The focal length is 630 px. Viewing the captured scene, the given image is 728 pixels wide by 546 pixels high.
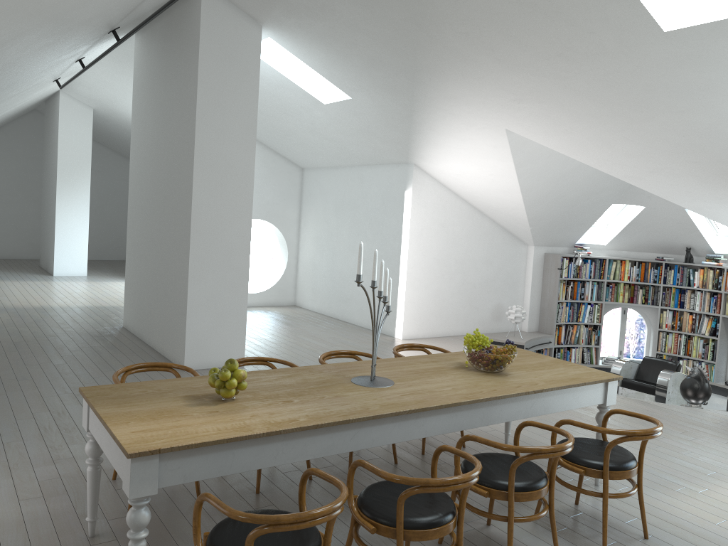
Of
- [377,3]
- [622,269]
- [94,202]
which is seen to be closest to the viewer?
[377,3]

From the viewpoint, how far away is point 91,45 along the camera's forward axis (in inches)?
282

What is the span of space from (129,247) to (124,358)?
216cm

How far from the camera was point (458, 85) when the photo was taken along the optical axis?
21.3ft

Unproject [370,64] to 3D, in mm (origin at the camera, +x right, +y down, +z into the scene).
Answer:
(66, -2060, 6841)

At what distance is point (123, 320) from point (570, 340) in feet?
23.8

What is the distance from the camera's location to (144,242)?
26.9ft

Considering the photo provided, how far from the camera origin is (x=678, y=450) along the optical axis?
17.4 ft

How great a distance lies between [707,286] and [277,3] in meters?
8.16

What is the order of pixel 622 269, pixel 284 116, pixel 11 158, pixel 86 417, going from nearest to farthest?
pixel 86 417 → pixel 284 116 → pixel 622 269 → pixel 11 158

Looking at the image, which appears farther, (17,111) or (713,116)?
(17,111)

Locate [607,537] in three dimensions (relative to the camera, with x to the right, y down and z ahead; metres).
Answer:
(1.44, 1.68, 3.72)

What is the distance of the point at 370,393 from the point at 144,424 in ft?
4.14

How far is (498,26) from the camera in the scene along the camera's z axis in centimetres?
527

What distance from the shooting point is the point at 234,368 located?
3.27 metres

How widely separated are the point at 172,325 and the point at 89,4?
3.94 metres

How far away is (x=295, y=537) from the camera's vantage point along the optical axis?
8.35 feet

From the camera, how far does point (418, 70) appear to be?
6.53 metres

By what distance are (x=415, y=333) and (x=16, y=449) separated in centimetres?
601

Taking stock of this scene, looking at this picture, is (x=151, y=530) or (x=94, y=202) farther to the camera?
(x=94, y=202)

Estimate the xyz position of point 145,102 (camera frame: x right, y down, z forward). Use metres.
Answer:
(-2.88, -1.99, 8.29)

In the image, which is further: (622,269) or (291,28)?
(622,269)

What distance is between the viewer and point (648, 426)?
5.91m
